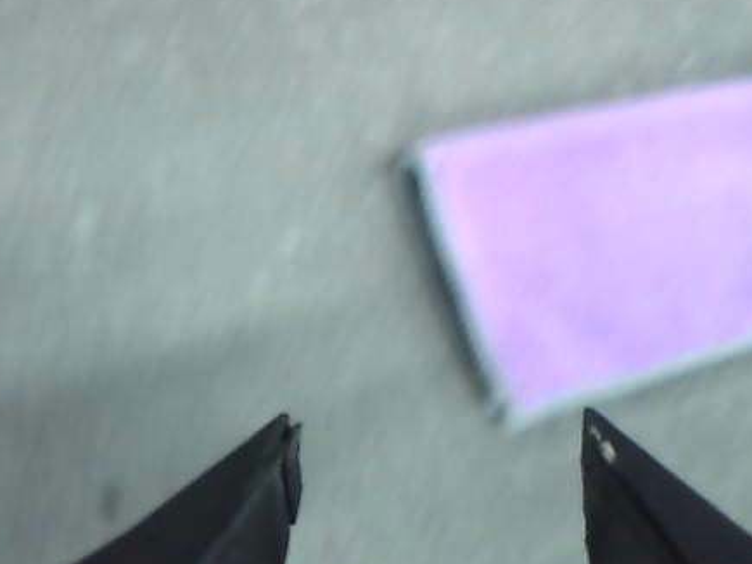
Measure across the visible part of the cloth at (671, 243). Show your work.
Real size ~ 12.6 cm
Opposite edges: (624, 101), (711, 360)
Size in pixels = sqrt((711 - 624)**2 + (360 - 101)**2) = 273 px
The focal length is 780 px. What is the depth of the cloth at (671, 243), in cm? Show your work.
Distance = focal length * real size / size in pixels = 780 * 12.6 / 273 = 36.0 cm
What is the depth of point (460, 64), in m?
0.38
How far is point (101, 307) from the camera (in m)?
0.29
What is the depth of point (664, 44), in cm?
41.0
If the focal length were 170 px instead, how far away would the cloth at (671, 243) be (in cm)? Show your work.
Distance = focal length * real size / size in pixels = 170 * 12.6 / 273 = 7.8 cm
